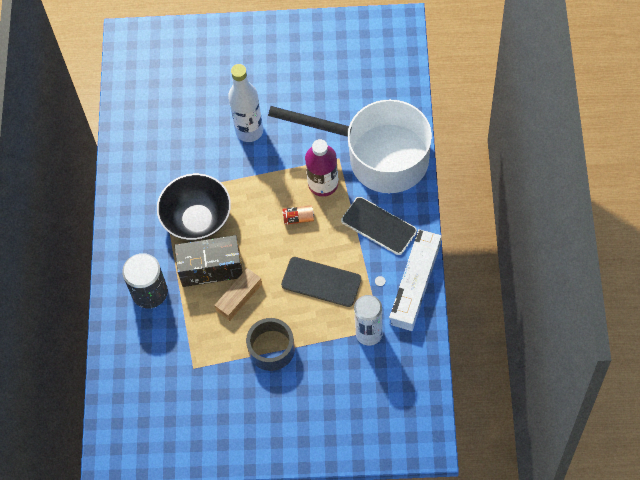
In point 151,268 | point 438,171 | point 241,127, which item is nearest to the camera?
point 151,268

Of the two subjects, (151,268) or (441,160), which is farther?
(441,160)

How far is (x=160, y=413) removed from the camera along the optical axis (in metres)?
2.667

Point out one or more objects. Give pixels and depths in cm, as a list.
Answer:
- bottle (245, 106): 279.7 cm
- box (208, 261): 272.3 cm

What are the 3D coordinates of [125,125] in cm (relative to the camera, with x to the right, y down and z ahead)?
(-41.6, -24.5, 295.5)

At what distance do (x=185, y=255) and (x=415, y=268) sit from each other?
17.94 inches

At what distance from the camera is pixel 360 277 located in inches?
108.81

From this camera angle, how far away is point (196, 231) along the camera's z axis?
2.830 m

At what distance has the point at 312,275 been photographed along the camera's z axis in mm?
2771

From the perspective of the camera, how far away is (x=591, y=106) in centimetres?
366.4

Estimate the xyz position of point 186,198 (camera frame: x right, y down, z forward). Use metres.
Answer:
(-0.276, -0.086, 2.857)

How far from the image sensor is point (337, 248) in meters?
2.803

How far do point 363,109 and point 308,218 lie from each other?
9.92 inches

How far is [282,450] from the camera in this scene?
262.3 cm

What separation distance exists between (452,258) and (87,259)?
91.2 cm

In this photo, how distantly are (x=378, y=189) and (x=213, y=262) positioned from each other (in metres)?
0.383

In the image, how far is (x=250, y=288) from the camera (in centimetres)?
274.0

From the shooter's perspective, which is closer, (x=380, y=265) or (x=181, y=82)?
(x=380, y=265)
